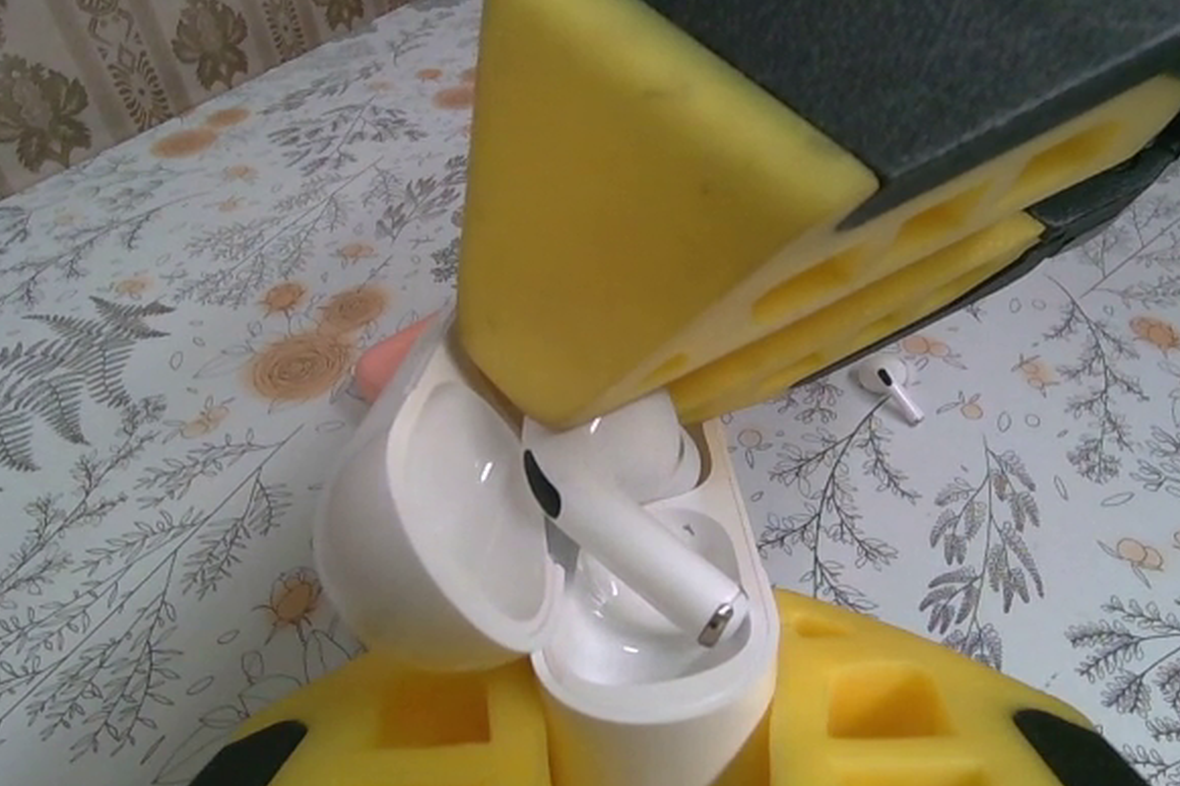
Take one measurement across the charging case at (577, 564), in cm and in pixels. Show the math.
Real span ≈ 4.1 cm
Edge pixels: (383, 395), (759, 724)
Span in the image = √((759 - 383)² + (724 - 395)²) = 500 px
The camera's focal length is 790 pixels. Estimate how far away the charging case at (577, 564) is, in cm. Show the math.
Distance from the camera = focal length × real span / span in the image = 790 × 4.1 / 500 = 6.5 cm
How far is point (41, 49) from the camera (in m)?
0.50
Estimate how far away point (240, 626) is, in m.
0.25
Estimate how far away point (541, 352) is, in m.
0.07
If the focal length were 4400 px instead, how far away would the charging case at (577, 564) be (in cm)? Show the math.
Distance from the camera = focal length × real span / span in the image = 4400 × 4.1 / 500 = 36.1 cm
